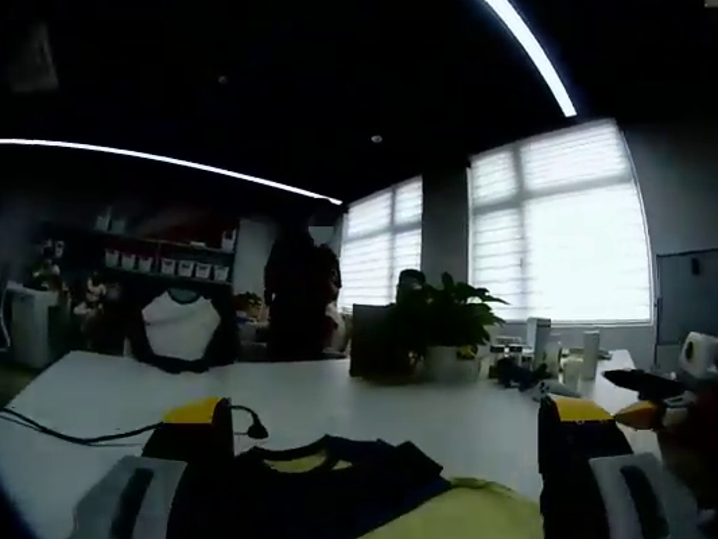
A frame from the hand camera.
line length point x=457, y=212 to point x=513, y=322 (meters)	1.3
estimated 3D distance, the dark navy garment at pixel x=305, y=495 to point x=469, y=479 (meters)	0.2
